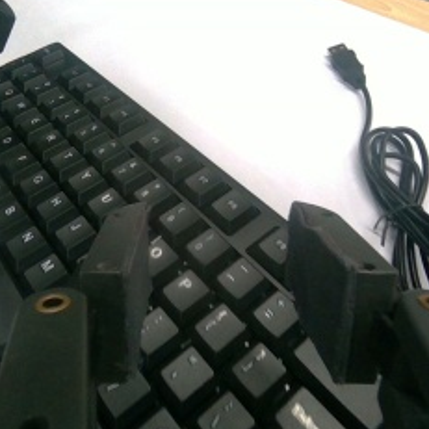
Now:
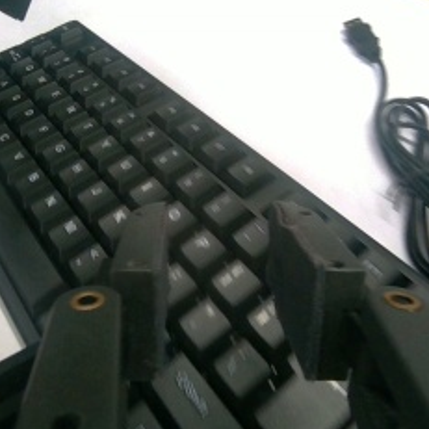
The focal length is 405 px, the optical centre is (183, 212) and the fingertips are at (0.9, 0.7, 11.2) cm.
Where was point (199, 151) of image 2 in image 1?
[183, 184]
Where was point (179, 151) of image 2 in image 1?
[162, 184]
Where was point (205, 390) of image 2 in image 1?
out of view
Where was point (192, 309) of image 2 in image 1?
[173, 356]
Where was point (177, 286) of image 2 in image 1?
[157, 329]
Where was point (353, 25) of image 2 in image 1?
[337, 51]
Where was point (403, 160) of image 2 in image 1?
[389, 192]
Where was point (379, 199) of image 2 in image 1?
[367, 233]
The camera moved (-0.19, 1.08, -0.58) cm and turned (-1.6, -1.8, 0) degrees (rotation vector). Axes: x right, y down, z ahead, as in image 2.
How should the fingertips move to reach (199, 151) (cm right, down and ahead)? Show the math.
Same point in image 1: (183, 184)
Lens distortion: small
With the camera's turn undone = (183, 184) rotated by (1.6, 1.8, 0) degrees = (196, 173)
Shift in y = 173 - 151 = 22 px
Pixels from centre = 173 - 212 = -39 px
Depth = (focal length · move down - pixels from centre · move ahead) / shift = (405 · 1.08 - (-39) · (-0.58)) / 22 = (437.4 - 22.62) / 22 = 414.78 / 22 = 18.9 cm
Right of the camera = (x - centre x) · depth / focal length = (199 - 183) · 18.9 / 405 = 0.7 cm
Down from the camera = (y - centre y) · depth / focal length = (151 - 212) · 18.9 / 405 = -2.8 cm
Offset = (right, down, depth) - fingertips = (0.7, -2.8, 18.9) - (0.9, 0.7, 11.2) = (-0.2, -3.5, 7.7) cm
Would the fingertips close on that exact spot? no
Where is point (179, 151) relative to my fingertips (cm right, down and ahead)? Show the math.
Same point in image 1: (162, 184)
Lens distortion: small
With the camera's turn undone = (162, 184) rotated by (1.6, 1.8, 0) degrees = (175, 173)
Shift in y = 173 - 151 = 22 px
Pixels from centre = 173 - 212 = -39 px
Depth = (focal length · move down - pixels from centre · move ahead) / shift = (405 · 1.08 - (-39) · (-0.58)) / 22 = (437.4 - 22.62) / 22 = 414.78 / 22 = 18.9 cm
Right of the camera = (x - centre x) · depth / focal length = (179 - 183) · 18.9 / 405 = -0.2 cm
Down from the camera = (y - centre y) · depth / focal length = (151 - 212) · 18.9 / 405 = -2.8 cm
Offset = (right, down, depth) - fingertips = (-0.2, -2.8, 18.9) - (0.9, 0.7, 11.2) = (-1.1, -3.5, 7.7) cm
Would the fingertips close on that exact spot? no
